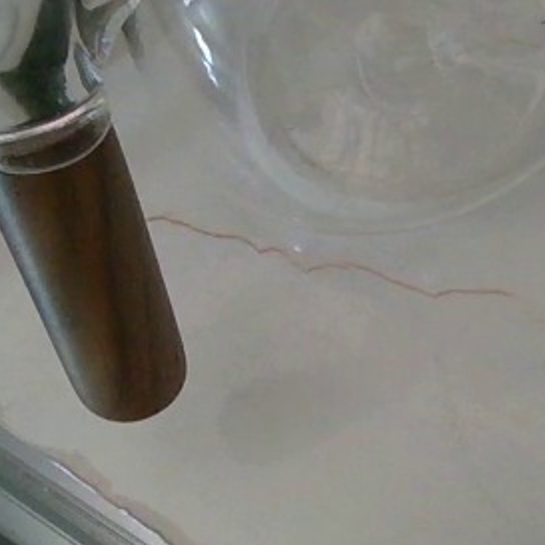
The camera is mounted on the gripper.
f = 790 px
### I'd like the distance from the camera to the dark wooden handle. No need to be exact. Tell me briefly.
110 millimetres.

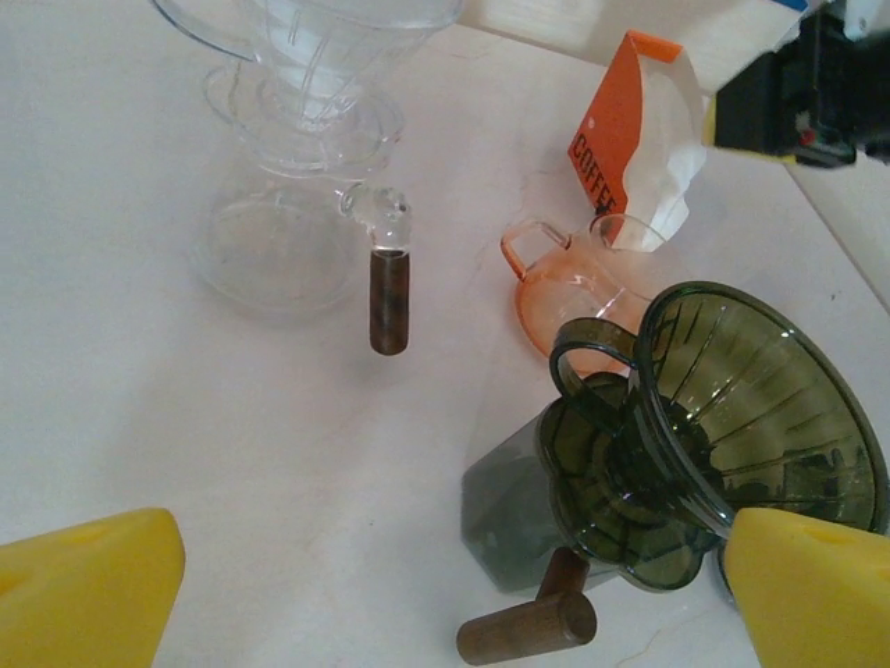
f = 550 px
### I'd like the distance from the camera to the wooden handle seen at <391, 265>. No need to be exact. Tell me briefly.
276 millimetres.

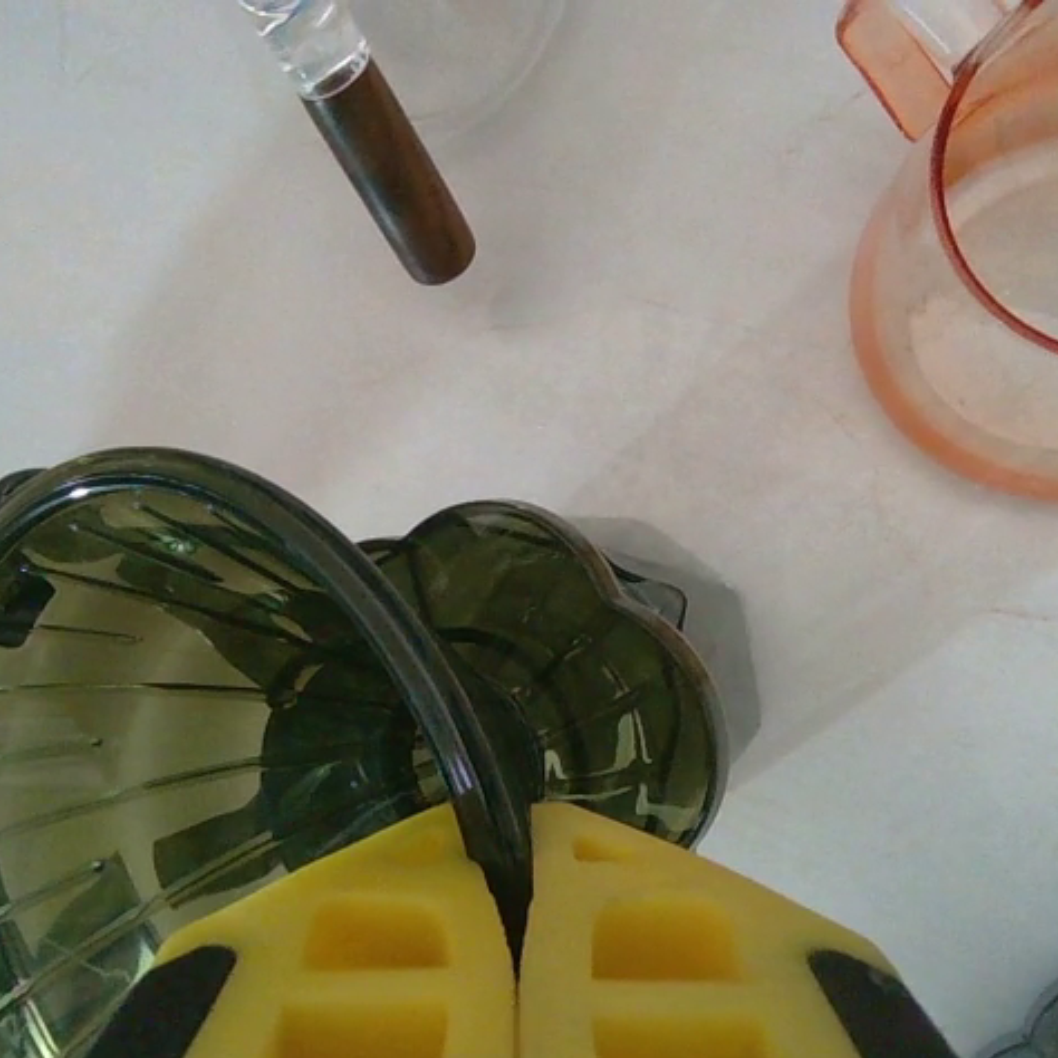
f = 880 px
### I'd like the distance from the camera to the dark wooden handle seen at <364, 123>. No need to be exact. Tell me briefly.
211 millimetres.

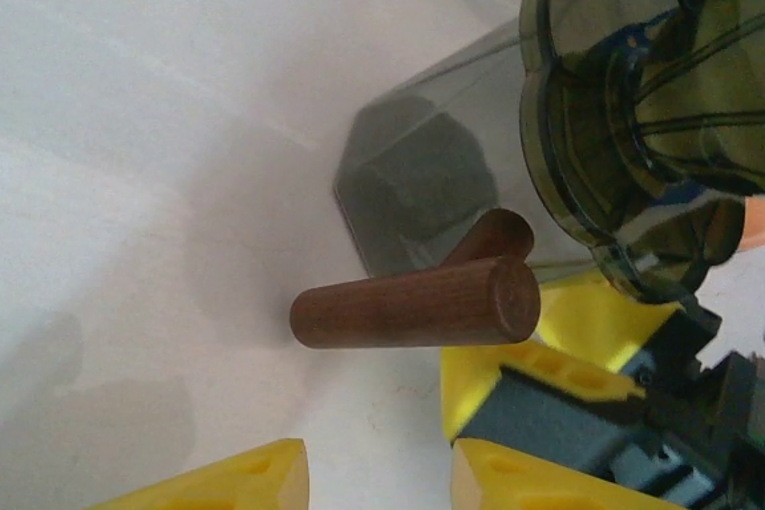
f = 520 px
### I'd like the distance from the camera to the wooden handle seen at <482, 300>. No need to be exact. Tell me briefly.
111 millimetres.

